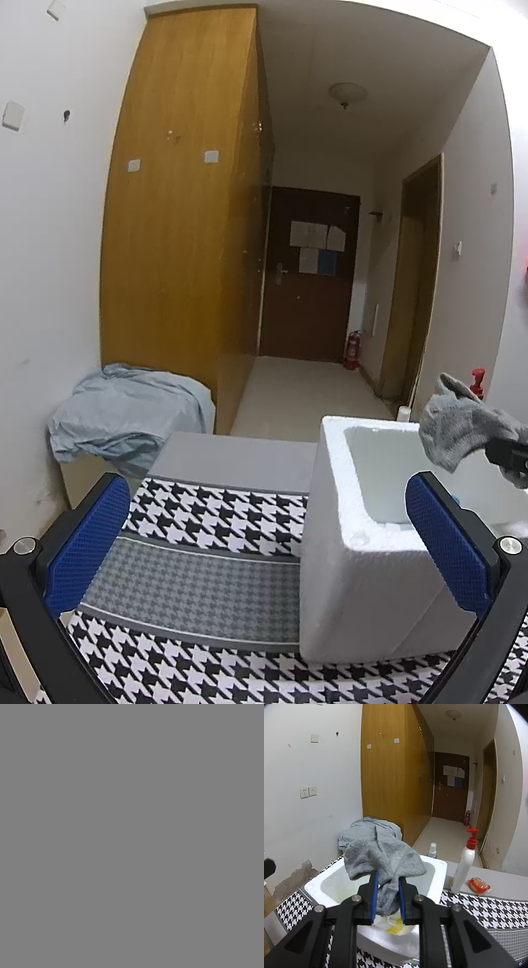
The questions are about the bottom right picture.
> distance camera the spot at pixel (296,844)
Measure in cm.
Approximately 81 cm
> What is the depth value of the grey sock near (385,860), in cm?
Approximately 12 cm
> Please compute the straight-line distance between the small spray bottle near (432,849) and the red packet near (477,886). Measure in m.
Approximately 0.20 m
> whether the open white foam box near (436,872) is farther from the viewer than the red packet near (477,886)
No
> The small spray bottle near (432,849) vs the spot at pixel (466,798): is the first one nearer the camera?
Yes
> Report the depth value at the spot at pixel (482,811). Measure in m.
Approximately 2.14 m
